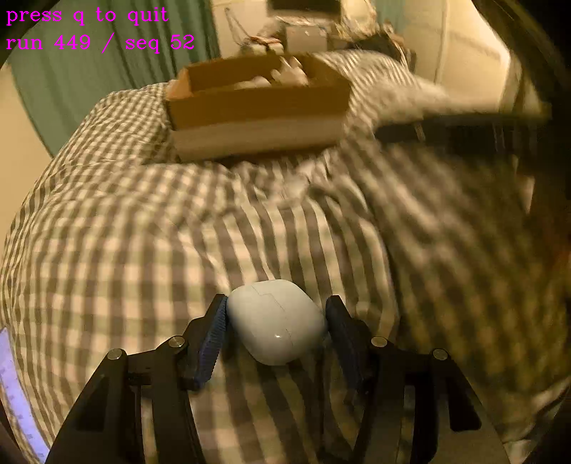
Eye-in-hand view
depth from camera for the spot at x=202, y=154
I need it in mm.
Its depth is about 229 millimeters.
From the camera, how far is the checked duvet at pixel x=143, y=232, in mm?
It's roughly 116 millimeters from the lens.
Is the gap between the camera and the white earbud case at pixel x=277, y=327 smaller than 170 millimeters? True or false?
true
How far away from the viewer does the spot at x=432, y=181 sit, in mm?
It's about 124 millimeters away.
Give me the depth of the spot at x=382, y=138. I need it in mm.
The spot at x=382, y=138 sits about 109 millimeters away.
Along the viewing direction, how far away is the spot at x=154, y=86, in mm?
Maybe 374 millimeters.
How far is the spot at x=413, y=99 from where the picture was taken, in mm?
Maybe 176 millimeters.
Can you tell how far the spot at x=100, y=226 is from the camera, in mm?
Close to 113 millimeters.
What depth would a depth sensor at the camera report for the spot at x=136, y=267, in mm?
Approximately 104 millimeters.
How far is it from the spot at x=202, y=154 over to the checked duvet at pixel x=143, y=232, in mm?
149 millimeters or so.
